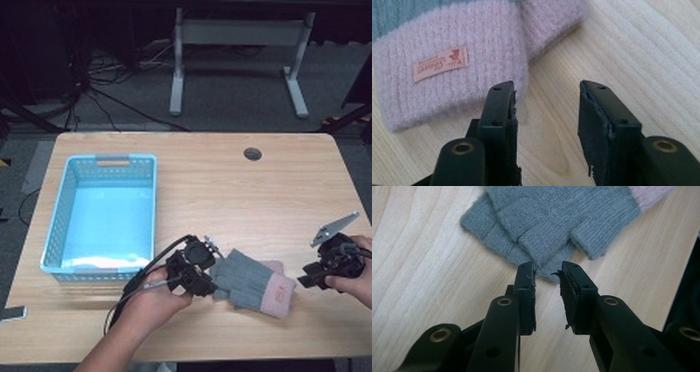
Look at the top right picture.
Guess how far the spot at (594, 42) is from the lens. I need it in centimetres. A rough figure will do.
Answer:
The distance between the lens and the spot at (594, 42) is 16 centimetres.
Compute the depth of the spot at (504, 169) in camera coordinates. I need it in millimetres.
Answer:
Along the camera's viewing axis, the spot at (504, 169) is 74 millimetres out.
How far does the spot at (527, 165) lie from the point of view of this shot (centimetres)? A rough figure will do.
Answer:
The spot at (527, 165) appears at a camera distance of 16 centimetres.
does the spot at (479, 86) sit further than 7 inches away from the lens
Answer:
No.
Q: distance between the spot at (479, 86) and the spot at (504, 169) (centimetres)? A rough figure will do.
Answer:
The 3D distance between the spot at (479, 86) and the spot at (504, 169) comes to 7 centimetres.
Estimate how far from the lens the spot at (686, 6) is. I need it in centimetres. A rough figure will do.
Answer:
The z-distance from the camera to the spot at (686, 6) is 16 centimetres.
